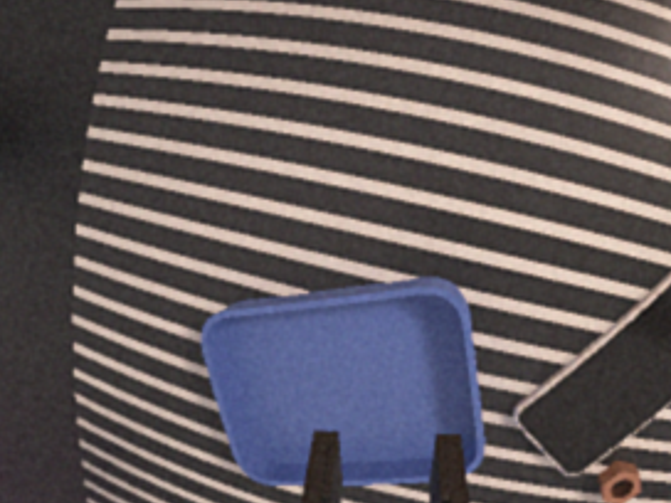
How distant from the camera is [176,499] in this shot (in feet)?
1.117

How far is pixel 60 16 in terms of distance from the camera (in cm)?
139.1

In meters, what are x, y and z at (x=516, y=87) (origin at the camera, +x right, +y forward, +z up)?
(0.097, 0.235, 0.090)

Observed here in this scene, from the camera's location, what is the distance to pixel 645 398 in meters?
0.232

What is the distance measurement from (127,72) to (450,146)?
22.2 centimetres

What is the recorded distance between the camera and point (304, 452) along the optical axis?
29.8 centimetres

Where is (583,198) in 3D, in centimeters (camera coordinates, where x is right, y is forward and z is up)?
(13.5, 23.5, 2.9)

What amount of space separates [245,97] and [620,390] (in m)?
0.284

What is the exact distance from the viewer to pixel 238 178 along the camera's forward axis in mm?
283

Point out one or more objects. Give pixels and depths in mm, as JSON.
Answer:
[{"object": "nut", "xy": [625, 486], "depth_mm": 246}, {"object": "phone", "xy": [627, 373], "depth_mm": 233}, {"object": "tray", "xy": [346, 380], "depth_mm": 282}]

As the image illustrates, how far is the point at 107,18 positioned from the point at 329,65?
1.483 meters

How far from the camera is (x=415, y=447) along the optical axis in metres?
0.278

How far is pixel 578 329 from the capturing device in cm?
24.5

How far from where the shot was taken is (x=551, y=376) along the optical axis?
25.3 cm
